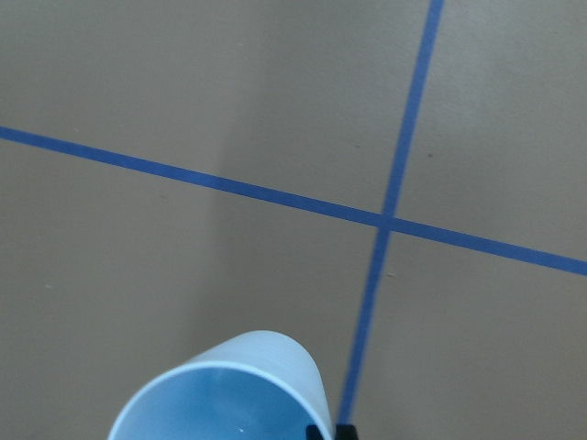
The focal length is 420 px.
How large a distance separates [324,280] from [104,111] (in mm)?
226

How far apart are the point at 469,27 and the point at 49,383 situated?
43.5 cm

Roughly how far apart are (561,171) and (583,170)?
0.60 inches

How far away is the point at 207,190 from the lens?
33.5cm

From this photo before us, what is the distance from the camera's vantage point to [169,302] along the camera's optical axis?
0.335m

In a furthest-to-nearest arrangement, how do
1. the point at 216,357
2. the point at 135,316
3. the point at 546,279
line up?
the point at 135,316 > the point at 546,279 > the point at 216,357

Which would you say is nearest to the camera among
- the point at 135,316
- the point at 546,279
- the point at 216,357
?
the point at 216,357

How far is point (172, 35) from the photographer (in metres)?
0.344

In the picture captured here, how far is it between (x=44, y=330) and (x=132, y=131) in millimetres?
178

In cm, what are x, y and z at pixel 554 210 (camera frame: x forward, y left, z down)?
(30.6, -18.9, -0.6)

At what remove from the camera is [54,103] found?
0.353 m

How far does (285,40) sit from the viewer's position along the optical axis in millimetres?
334

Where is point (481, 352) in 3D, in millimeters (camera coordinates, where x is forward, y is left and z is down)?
(307, -136, 97)

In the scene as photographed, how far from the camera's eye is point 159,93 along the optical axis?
34.3 centimetres

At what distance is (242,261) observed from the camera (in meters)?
0.330

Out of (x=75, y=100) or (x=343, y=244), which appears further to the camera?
(x=75, y=100)

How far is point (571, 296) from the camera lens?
0.991 ft

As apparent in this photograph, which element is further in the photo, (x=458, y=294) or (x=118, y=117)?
(x=118, y=117)

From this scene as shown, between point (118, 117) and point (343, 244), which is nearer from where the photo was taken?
point (343, 244)

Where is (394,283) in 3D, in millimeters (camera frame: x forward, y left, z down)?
(316, -76, 49)

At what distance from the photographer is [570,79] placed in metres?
0.309

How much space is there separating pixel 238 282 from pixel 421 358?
149 mm

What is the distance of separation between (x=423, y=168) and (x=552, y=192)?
93 mm
